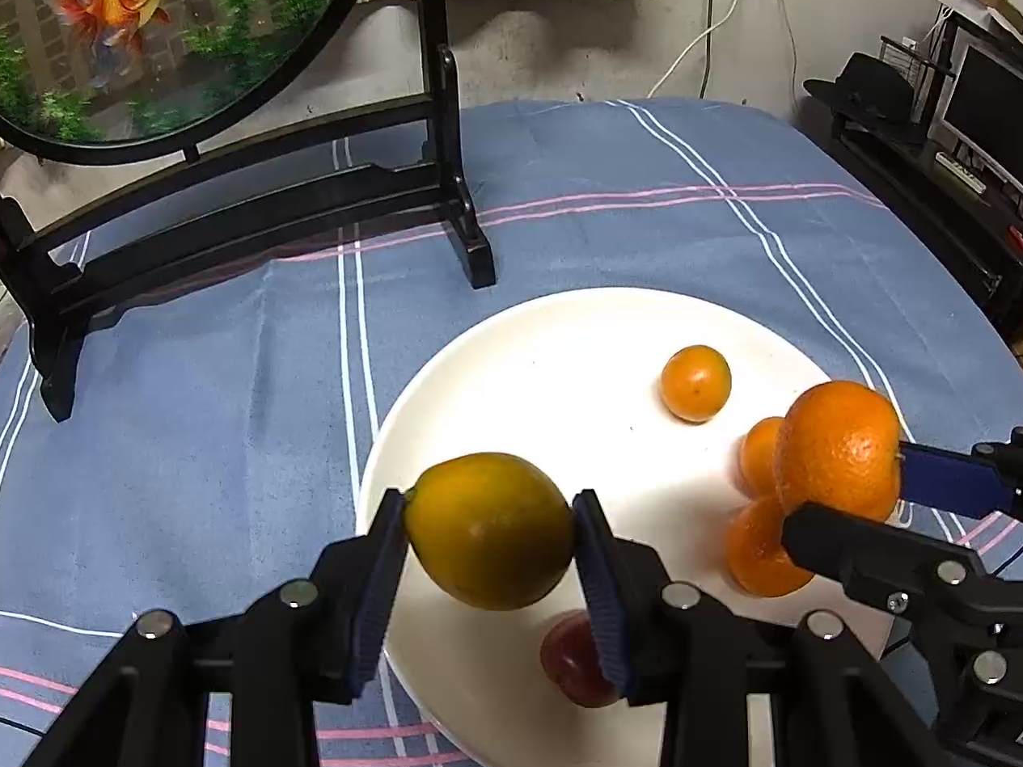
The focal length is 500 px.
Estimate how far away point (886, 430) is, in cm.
9.4
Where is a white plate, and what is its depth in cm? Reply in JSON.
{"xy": [569, 339], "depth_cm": 26.5}
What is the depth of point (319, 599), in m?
0.076
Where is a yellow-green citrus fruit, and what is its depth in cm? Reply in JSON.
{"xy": [490, 530], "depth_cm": 10.2}
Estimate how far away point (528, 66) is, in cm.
86.2
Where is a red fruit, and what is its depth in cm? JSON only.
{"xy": [573, 658], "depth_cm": 15.0}
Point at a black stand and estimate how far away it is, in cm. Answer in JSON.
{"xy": [230, 217], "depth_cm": 30.5}
